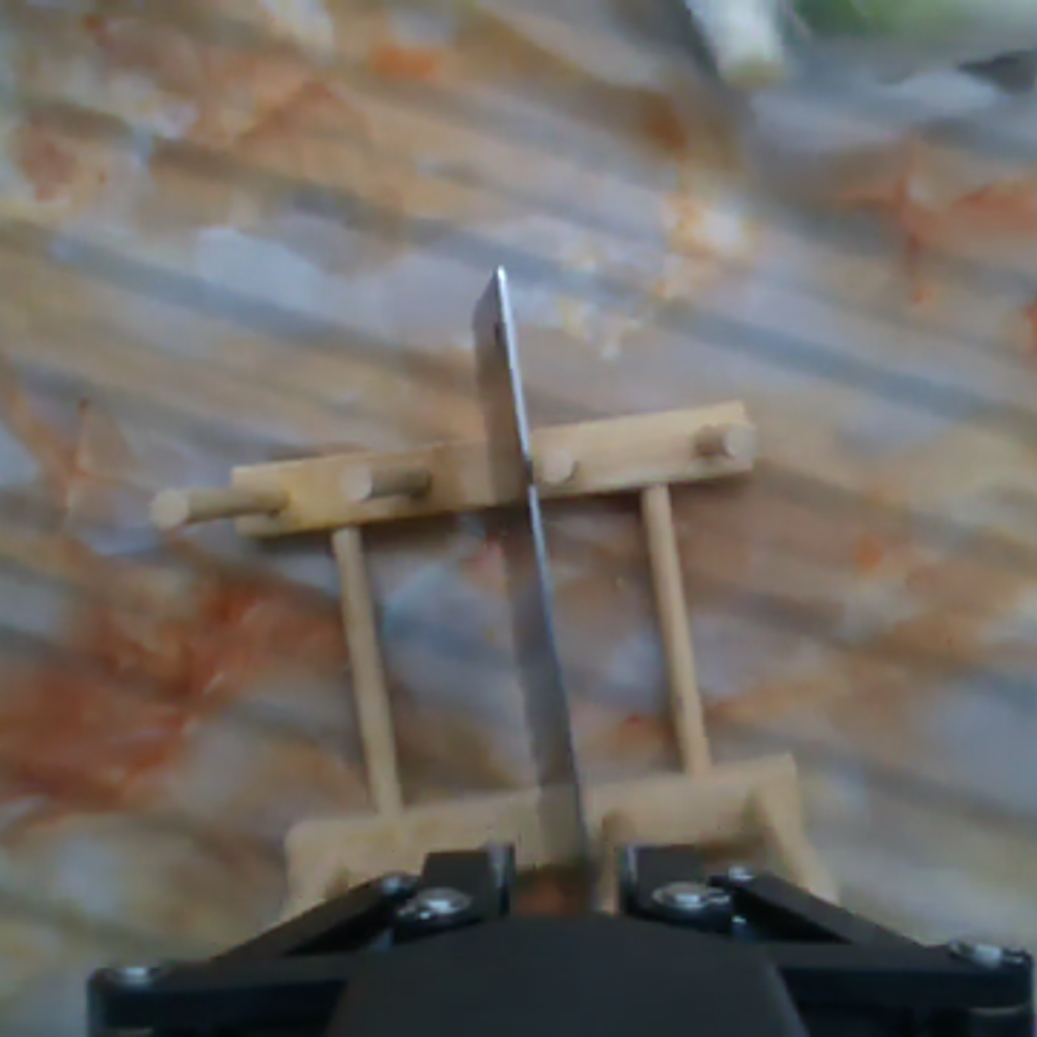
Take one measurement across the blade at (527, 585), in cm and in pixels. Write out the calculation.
Real span ≈ 17.0 cm
Edges: (486, 291), (566, 856)
Apparent span = sqrt((566 - 486)^2 + (856 - 291)^2) = 571 px
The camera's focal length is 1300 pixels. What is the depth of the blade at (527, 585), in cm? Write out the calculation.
Depth = focal length * real span / apparent span = 1300 * 17.0 / 571 = 38.7 cm
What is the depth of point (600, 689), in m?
0.40
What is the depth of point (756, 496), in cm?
39.4
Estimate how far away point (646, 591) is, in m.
0.40
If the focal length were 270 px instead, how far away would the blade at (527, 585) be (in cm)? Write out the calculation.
Depth = focal length * real span / apparent span = 270 * 17.0 / 571 = 8.0 cm
